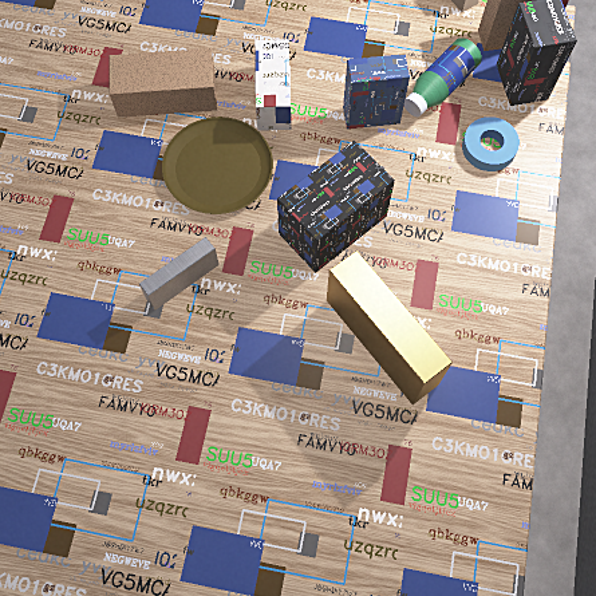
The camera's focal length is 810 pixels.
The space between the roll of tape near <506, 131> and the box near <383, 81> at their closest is 3.4in.
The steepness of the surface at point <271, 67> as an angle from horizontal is 0°.
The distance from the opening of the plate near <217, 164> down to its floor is 0.3in.
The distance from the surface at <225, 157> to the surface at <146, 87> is 5.3in.
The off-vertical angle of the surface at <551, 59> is 0°.
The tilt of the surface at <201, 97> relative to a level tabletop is 90°.
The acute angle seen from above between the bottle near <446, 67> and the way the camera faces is 42°.
